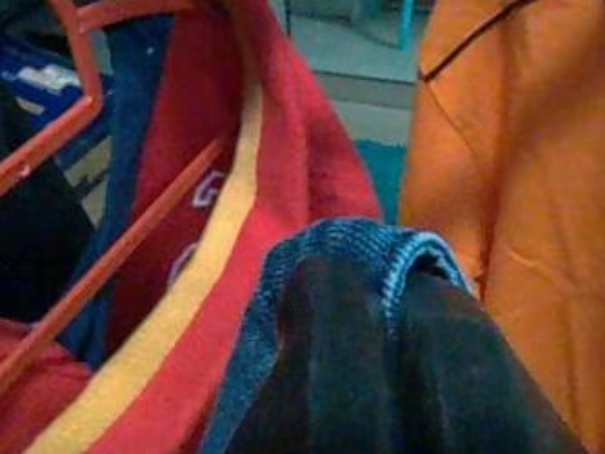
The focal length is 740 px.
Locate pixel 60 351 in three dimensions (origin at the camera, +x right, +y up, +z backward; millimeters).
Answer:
(-73, -38, -224)

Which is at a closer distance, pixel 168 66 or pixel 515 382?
pixel 515 382

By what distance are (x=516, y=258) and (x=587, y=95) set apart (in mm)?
119

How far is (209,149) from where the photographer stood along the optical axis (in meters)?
0.272

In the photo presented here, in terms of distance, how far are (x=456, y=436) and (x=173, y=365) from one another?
0.166m

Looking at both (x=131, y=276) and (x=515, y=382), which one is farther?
(x=131, y=276)

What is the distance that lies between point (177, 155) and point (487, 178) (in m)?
0.227

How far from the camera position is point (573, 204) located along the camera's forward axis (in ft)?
1.346

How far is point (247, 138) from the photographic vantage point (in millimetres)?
262

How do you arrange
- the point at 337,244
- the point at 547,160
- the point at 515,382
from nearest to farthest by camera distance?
the point at 515,382 < the point at 337,244 < the point at 547,160

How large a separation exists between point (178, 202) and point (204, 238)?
0.075 feet

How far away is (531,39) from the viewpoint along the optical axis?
370 mm

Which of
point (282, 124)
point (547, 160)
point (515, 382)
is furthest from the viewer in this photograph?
point (547, 160)

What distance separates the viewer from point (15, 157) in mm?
205

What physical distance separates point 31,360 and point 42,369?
0.012 m

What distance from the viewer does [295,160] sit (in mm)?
251

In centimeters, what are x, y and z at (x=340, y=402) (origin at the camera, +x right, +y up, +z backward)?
(0.3, -1.5, -6.4)

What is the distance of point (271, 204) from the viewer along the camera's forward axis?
0.251 meters

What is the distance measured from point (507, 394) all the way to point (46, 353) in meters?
0.178

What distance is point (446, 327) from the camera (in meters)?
0.073

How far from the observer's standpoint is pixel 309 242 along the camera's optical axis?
10.3 centimetres

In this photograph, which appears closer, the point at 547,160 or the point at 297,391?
the point at 297,391

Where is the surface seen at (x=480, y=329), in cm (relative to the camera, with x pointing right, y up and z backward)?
(1.8, -1.0, -7.4)
